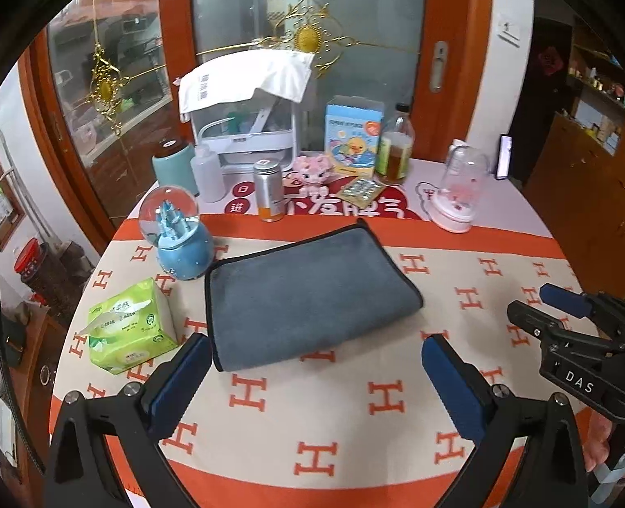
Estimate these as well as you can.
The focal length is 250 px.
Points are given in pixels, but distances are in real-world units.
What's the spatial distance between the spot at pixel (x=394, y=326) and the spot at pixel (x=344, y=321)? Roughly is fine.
Around 8 centimeters.
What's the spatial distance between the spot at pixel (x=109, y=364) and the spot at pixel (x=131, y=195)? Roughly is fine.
Around 116 centimeters.
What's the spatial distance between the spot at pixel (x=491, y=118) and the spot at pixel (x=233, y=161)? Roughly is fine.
Around 78 centimeters.
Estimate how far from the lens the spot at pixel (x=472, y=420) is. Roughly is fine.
It's about 6 centimeters away.
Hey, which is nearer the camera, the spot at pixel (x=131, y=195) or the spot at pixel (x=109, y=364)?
Closer: the spot at pixel (x=109, y=364)
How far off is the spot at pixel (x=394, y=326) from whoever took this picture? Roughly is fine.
That's 34 centimeters.
